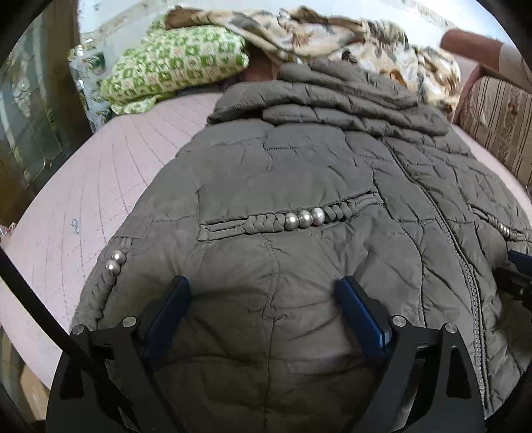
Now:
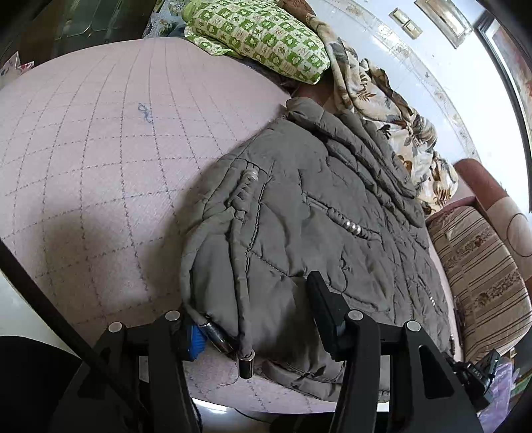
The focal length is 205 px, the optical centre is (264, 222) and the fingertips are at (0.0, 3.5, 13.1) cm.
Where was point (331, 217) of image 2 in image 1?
[254, 232]
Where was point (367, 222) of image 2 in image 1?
[339, 189]
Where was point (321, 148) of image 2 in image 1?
[255, 129]
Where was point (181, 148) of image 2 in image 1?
[97, 242]
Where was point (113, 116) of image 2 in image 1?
[57, 245]
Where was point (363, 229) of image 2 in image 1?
[330, 208]
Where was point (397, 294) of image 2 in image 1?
[430, 288]
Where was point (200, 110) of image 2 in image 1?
[120, 186]
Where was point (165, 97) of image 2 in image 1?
[92, 196]
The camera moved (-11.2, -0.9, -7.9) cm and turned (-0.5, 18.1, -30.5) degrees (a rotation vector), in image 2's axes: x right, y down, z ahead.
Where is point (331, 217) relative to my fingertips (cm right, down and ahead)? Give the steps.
In image 1: (254, 232)
Lens distortion: small
Corrected for the turn = (254, 232) rotated by (0.5, -18.1, 30.5) degrees = (185, 206)
Shift in x = 185 - 331 = -146 px
Pixels from centre = 185 - 264 = -79 px
Depth = (focal length * move right - pixels from centre * move ahead) / shift = (205 * (-11.2) - (-79) * (-7.9)) / (-146) = (-2296 - 624.1) / (-146) = -2920.1 / (-146) = 20.0 cm
Right of the camera: about 6.7 cm
Down from the camera: about -0.5 cm
Offset = (right, down, depth) - fingertips = (6.7, -0.5, 20.0) - (0.0, 3.5, 13.1) = (6.7, -4.0, 6.9) cm
Between the fingers? no
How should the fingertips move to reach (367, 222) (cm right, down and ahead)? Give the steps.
In image 1: (339, 189)
Lens distortion: too large to triangulate
Estimated depth: about 23.6 cm
Right of the camera: about 13.0 cm
Down from the camera: about 0.1 cm
Offset = (right, down, depth) - fingertips = (13.0, 0.1, 23.6) - (0.0, 3.5, 13.1) = (13.0, -3.4, 10.5) cm
Between the fingers? no
